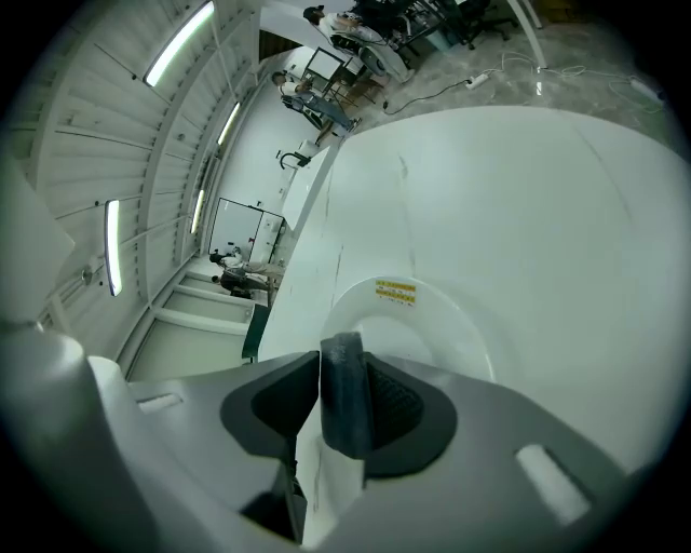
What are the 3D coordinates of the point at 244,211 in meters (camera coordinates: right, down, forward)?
(-2.054, -1.300, 3.013)

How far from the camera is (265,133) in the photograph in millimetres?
4057

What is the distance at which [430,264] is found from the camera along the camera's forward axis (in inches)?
4.14

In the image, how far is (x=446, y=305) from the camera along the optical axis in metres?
0.08

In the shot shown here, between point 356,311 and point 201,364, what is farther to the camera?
point 201,364

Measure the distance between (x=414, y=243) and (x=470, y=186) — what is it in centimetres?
5.8

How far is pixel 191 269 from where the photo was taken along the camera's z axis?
410.7 cm

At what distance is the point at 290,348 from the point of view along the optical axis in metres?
0.29

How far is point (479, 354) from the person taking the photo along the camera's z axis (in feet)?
0.21

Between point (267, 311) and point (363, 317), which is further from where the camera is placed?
point (267, 311)

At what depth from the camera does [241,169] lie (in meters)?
4.32

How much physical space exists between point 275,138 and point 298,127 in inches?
33.49

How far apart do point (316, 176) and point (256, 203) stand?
5.06 m

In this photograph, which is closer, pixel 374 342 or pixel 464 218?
pixel 464 218

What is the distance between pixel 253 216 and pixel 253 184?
2.66 m

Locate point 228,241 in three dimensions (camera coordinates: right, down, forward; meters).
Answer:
(-2.522, -0.703, 3.156)

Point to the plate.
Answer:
[481,329]

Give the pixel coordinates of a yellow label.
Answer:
(395, 295)

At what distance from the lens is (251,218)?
3.15 meters
